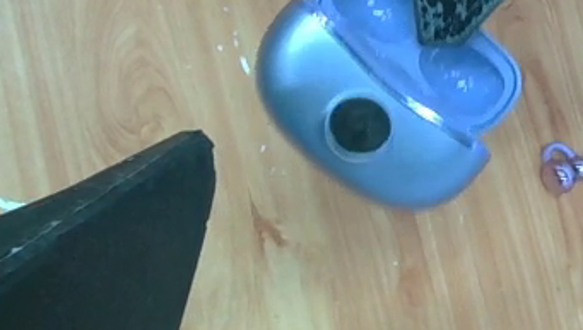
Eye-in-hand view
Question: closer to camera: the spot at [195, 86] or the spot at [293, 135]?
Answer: the spot at [293, 135]

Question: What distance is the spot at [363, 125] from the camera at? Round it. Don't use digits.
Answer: seventeen centimetres

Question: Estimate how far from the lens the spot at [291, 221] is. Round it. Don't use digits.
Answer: thirty-four centimetres

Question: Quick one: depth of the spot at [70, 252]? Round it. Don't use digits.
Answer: ten centimetres

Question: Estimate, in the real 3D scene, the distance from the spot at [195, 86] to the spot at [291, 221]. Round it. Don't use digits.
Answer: seven centimetres

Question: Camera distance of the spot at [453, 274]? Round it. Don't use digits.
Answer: thirty-six centimetres

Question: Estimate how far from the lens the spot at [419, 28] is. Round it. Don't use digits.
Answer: eighteen centimetres

